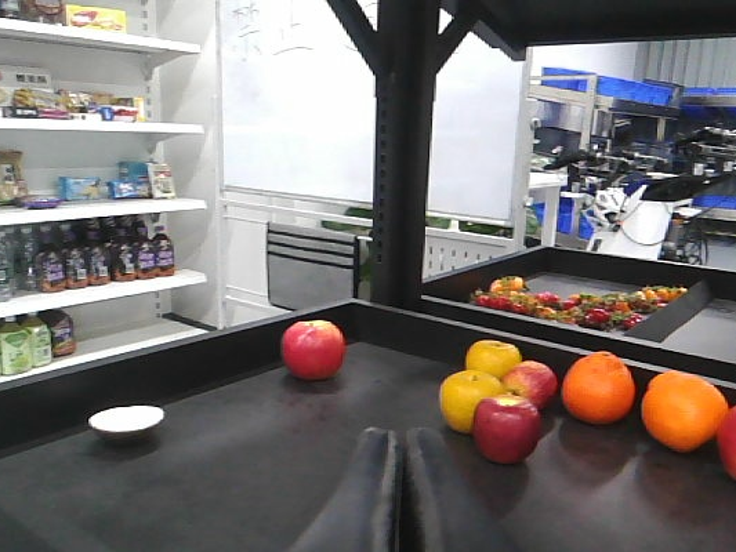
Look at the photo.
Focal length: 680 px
Q: One statement says the dark tray @ (727, 330) is right of the image centre; another says it is left. Which should be accepted, the second or the first?
A: the first
Q: Where should a robot be, right or left of the dark tray @ (727, 330), to push it away from the side edge of the picture it's nearest?
A: right
